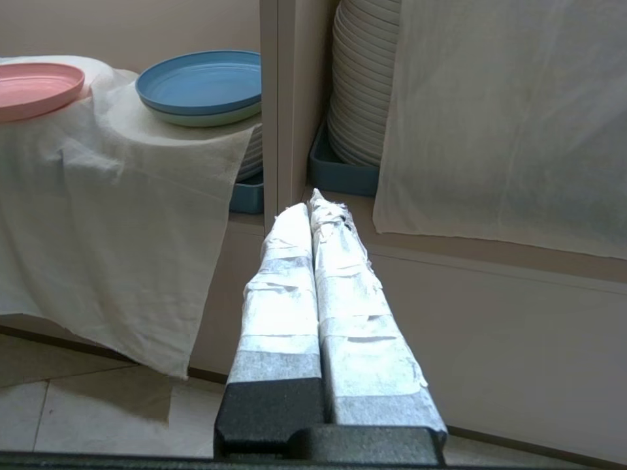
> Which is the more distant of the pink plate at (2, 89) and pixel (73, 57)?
pixel (73, 57)
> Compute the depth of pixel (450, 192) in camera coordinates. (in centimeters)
48.8 centimeters
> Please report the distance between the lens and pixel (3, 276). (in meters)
0.545 meters
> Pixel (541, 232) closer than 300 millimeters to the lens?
no
